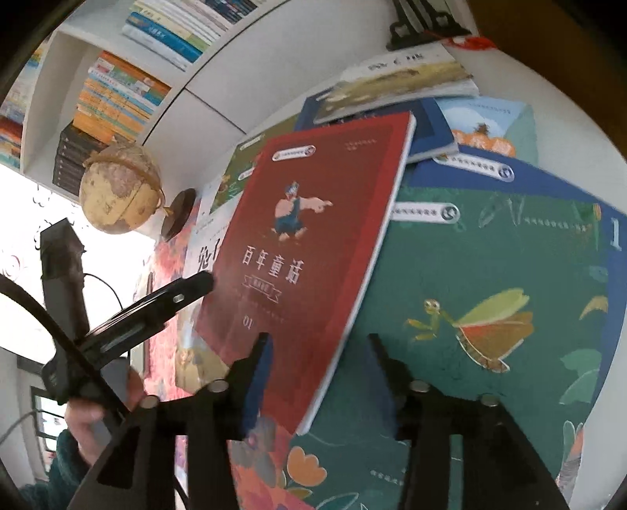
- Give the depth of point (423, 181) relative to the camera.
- 0.134 m
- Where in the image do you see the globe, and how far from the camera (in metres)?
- (120, 190), 0.291 m
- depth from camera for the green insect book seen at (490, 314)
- 0.093 m
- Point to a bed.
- bed not visible
